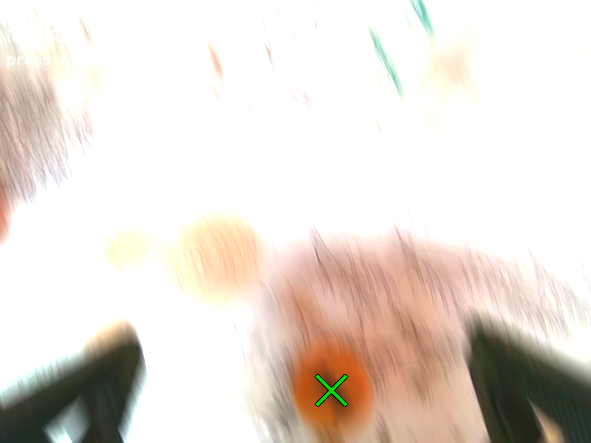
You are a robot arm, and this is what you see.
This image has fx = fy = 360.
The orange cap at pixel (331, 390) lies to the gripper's right.
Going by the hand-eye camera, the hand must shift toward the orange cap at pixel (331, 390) down.
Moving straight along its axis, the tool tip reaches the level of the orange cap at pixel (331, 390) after 0.8 in.
